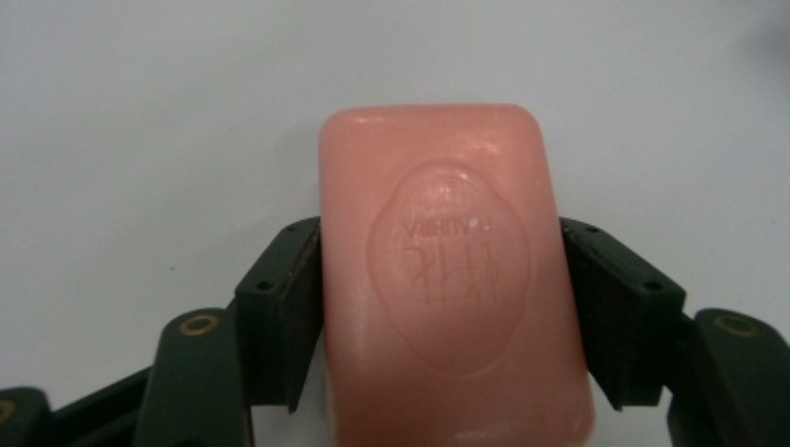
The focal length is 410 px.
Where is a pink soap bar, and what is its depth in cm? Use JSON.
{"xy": [457, 367], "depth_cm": 7.0}
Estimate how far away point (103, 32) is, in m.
0.125
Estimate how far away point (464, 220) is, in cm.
7.4
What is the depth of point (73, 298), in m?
0.104
